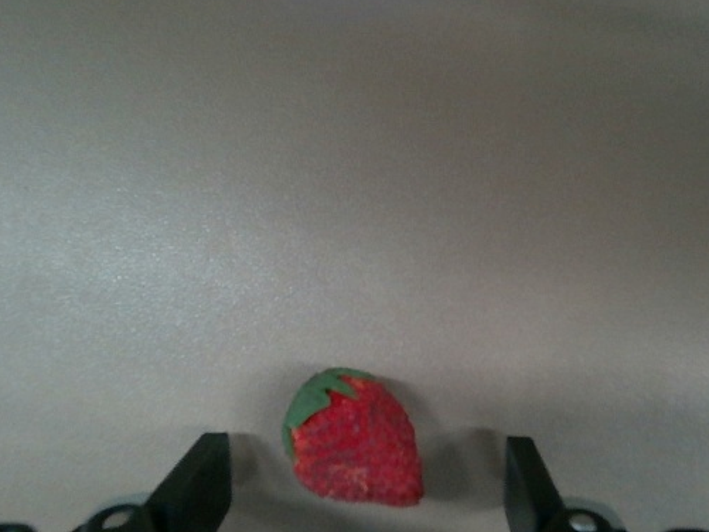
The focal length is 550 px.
Looking through the wrist camera, the vertical separation between the gripper's forward line and the red strawberry is 1.9 cm up.
In camera coordinates, the red strawberry has a depth of 13.6 cm.
Laterally, the red strawberry lies away from the gripper tips by 0.5 cm to the left.
